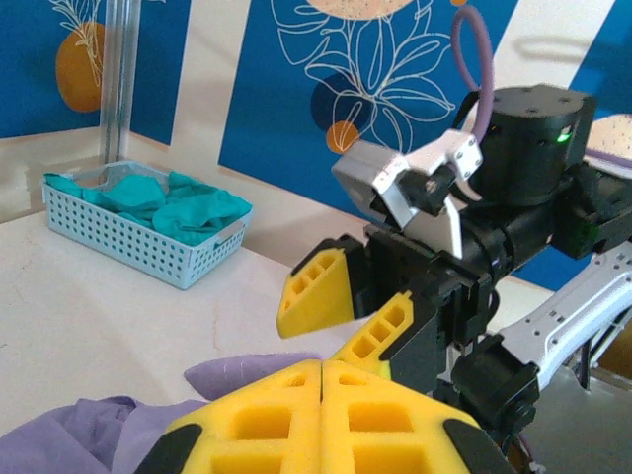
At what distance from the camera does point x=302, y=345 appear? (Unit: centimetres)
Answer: 57.1 cm
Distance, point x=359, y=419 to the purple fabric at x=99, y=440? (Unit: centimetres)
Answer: 36.9 cm
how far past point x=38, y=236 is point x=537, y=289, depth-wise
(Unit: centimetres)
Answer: 10.0 cm
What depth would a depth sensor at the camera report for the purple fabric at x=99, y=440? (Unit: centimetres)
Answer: 34.3 cm
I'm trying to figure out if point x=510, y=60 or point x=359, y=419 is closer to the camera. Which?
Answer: point x=359, y=419
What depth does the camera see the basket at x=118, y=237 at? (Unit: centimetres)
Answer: 59.5 cm
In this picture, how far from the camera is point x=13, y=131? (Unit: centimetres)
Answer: 60.9 cm
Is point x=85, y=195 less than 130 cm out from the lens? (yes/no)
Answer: yes
